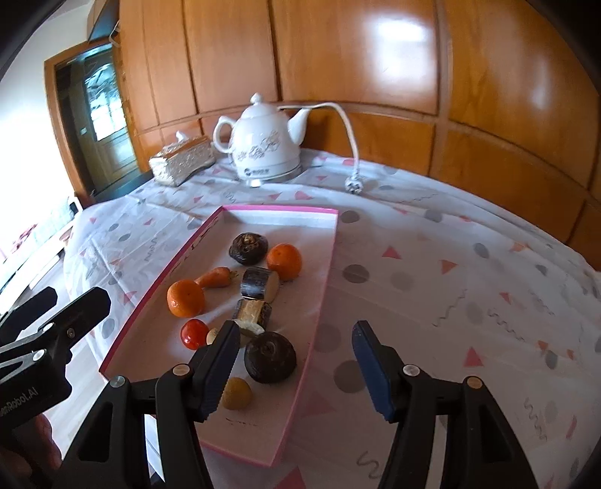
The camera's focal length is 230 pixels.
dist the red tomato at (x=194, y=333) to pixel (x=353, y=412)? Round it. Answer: 15 centimeters
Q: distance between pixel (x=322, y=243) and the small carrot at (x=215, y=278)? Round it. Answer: 14 centimeters
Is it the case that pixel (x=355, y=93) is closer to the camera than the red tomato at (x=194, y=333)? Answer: no
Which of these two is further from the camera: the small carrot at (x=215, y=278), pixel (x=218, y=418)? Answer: the small carrot at (x=215, y=278)
